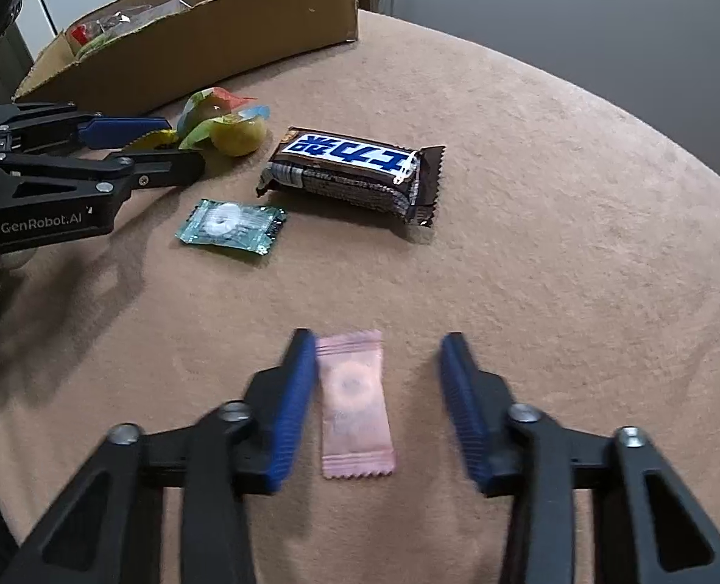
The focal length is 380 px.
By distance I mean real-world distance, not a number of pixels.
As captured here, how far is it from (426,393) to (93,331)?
0.140m

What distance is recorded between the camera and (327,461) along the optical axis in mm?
111

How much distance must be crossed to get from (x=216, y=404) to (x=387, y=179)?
105 mm

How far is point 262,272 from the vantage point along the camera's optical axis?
0.146m

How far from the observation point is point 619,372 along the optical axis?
0.116 meters

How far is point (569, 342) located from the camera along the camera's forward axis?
12.4 cm

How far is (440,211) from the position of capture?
6.06 inches

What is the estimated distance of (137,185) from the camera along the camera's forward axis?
0.472 feet

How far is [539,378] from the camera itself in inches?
4.69

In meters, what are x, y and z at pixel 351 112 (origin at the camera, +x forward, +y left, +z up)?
(0.188, 0.005, 0.097)

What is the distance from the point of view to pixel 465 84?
196 millimetres

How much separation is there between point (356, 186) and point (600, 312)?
11.0 cm

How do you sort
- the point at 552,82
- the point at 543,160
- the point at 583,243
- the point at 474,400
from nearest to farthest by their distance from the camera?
the point at 474,400, the point at 583,243, the point at 543,160, the point at 552,82

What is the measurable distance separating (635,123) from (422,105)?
0.473 ft

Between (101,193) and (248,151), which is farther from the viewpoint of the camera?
(248,151)

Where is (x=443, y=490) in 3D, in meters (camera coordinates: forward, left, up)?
(0.105, -0.025, -0.063)

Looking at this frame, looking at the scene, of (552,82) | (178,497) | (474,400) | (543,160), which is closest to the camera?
(474,400)

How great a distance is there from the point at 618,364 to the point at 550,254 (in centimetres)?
5.4

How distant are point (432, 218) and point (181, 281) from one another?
0.109 metres

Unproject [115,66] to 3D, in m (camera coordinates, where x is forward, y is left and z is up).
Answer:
(0.163, 0.153, 0.132)

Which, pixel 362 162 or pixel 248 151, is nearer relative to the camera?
pixel 362 162

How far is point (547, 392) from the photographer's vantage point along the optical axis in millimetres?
116

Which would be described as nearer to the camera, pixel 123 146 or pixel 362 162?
pixel 362 162
